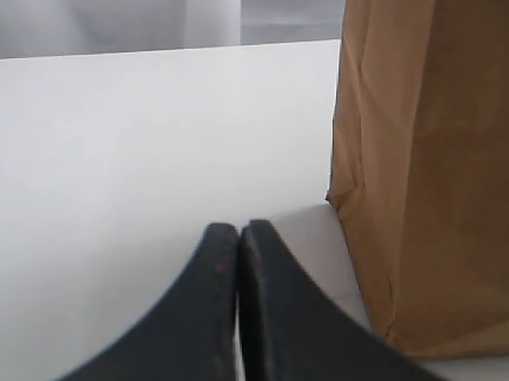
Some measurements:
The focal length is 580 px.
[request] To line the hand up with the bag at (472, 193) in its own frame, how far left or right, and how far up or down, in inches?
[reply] Right by 4.0 inches; down by 1.7 inches.
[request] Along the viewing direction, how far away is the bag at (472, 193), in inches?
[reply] 10.0 inches.
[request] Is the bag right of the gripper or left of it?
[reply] Right.
